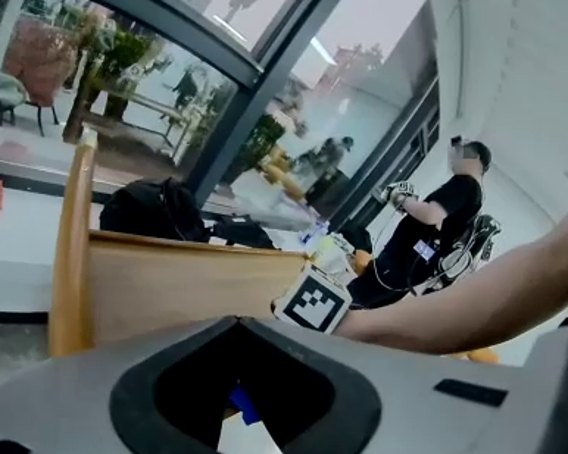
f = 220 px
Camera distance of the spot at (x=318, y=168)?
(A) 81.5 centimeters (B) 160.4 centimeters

B

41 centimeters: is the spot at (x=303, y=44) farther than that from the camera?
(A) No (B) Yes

B

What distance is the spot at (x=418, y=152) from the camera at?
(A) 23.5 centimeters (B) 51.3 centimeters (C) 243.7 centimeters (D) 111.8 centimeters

C

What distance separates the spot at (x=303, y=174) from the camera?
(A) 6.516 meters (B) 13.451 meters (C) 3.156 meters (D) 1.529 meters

D

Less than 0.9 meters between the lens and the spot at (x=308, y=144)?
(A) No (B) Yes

A

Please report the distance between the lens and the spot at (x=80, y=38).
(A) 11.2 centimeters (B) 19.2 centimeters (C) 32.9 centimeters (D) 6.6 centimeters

C

